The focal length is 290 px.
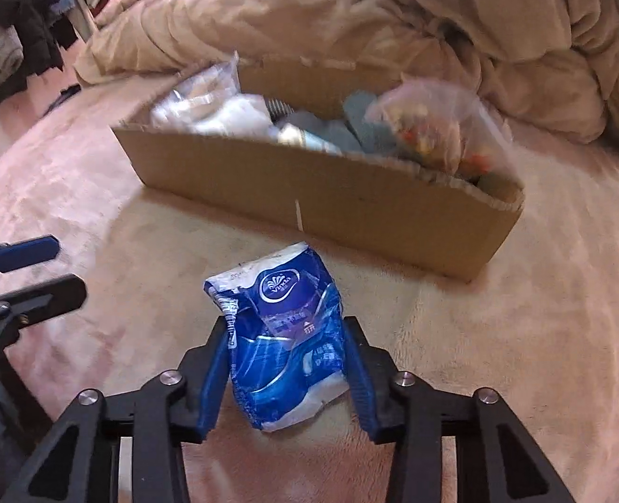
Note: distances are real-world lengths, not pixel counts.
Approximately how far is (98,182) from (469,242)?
306 mm

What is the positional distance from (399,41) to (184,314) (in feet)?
1.215

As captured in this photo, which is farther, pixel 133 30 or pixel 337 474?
pixel 133 30

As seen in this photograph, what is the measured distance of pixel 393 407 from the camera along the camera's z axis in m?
0.071

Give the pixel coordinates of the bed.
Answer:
(527,363)

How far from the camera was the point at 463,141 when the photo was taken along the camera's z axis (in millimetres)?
133

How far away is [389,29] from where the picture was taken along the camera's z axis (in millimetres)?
273

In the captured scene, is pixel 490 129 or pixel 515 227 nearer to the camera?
pixel 490 129

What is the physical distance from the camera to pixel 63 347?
0.136 m

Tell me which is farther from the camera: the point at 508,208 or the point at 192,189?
the point at 192,189

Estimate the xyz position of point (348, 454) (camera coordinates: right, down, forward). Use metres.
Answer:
(0.019, 0.091, 0.106)

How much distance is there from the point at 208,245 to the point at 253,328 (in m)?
0.085

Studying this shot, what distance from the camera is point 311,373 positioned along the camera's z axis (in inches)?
4.17

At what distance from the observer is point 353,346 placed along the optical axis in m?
0.101

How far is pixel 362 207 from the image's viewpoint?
137 mm

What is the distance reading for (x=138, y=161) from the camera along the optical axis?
0.178 metres

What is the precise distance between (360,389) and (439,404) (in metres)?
0.028

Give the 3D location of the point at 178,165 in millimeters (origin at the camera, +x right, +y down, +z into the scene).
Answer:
(-82, -54, 164)
